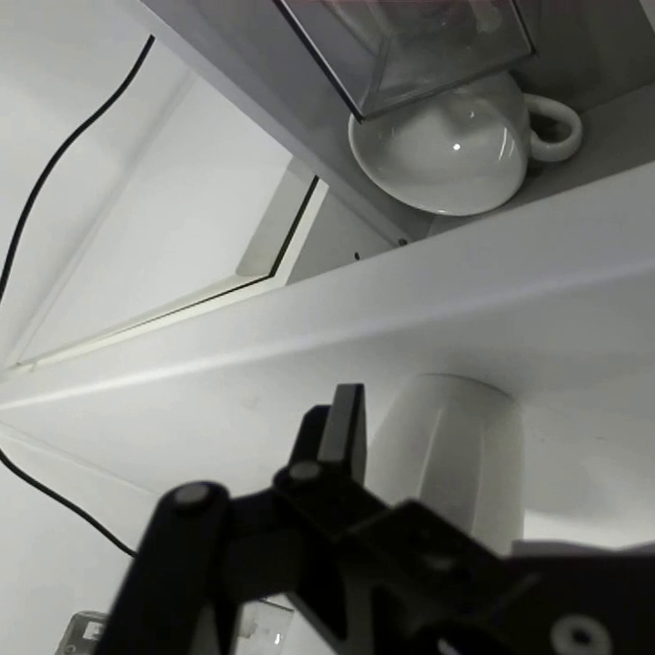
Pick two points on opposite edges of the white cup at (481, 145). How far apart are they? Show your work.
True span ≈ 11.9 cm
Opposite edges: (371, 177), (579, 117)
Span in the image = √((579 - 371)² + (177 - 117)²) = 216 px
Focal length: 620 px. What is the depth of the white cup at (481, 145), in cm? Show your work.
Depth = focal length × true span / span in the image = 620 × 11.9 / 216 = 34.2 cm
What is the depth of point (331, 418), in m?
0.140
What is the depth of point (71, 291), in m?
0.712
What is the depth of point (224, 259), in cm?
38.0
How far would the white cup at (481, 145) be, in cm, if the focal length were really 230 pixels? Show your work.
Depth = focal length × true span / span in the image = 230 × 11.9 / 216 = 12.7 cm
